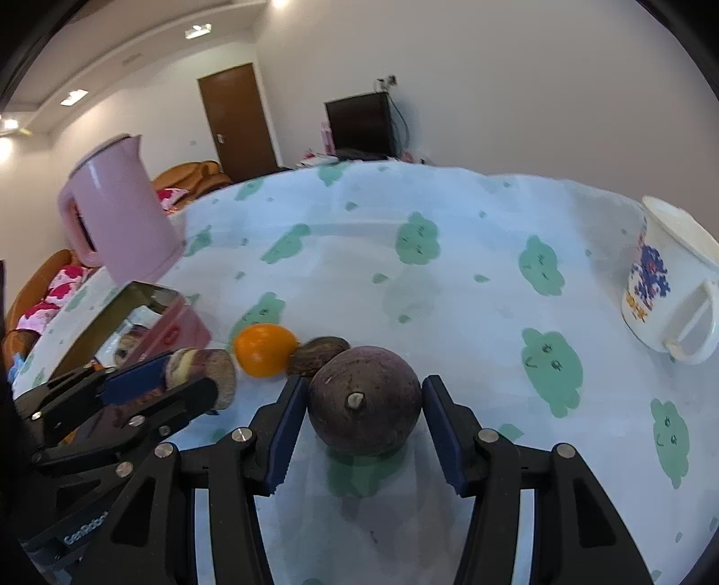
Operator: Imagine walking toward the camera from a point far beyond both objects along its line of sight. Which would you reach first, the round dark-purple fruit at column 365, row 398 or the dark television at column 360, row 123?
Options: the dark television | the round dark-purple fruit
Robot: the dark television
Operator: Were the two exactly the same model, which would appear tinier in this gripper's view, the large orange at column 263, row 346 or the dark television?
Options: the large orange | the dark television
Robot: the dark television
